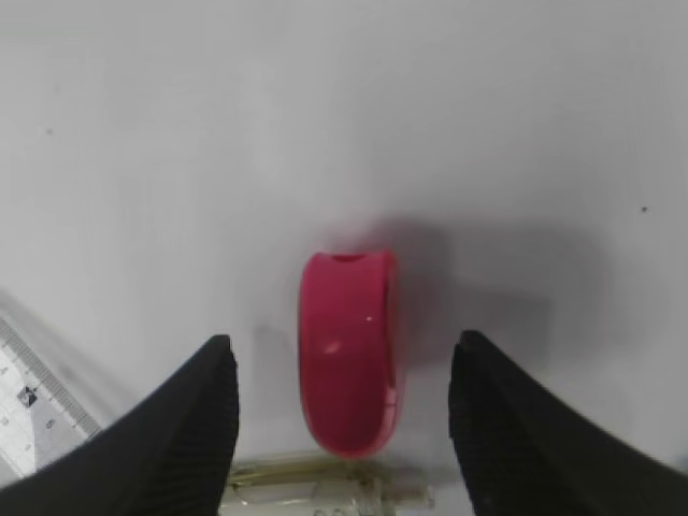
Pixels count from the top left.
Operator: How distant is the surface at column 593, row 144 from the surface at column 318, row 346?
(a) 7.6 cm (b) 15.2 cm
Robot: (a)
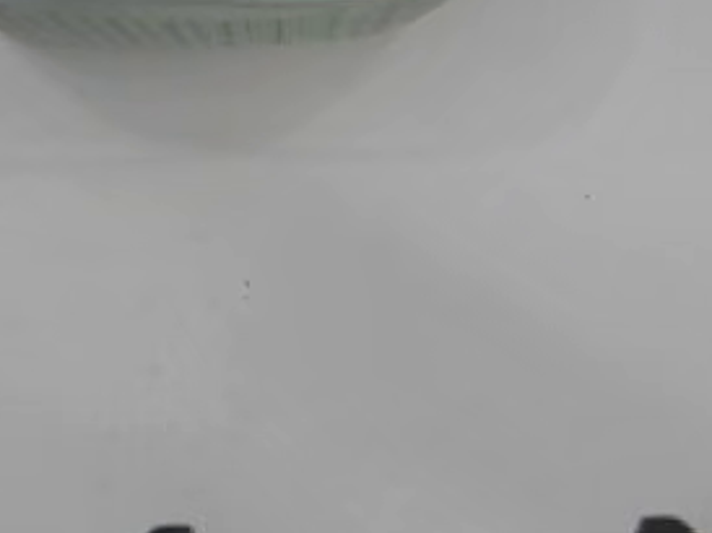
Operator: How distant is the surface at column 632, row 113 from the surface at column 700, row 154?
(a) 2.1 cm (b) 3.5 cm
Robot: (a)
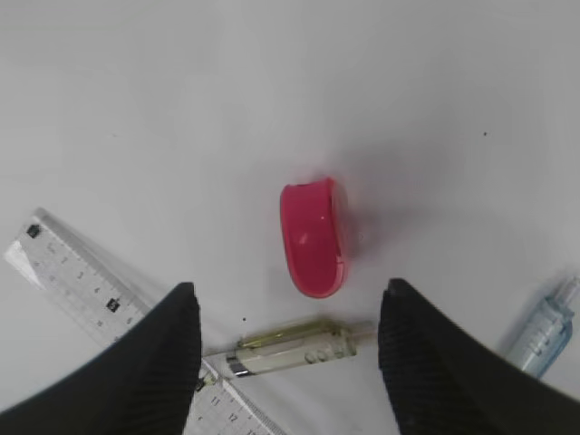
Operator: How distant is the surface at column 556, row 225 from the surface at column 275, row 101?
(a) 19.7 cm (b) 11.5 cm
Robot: (b)
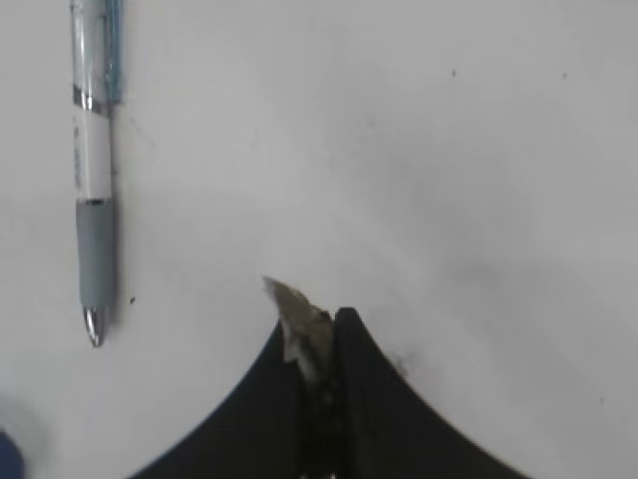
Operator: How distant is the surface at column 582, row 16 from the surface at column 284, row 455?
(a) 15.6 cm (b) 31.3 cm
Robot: (a)
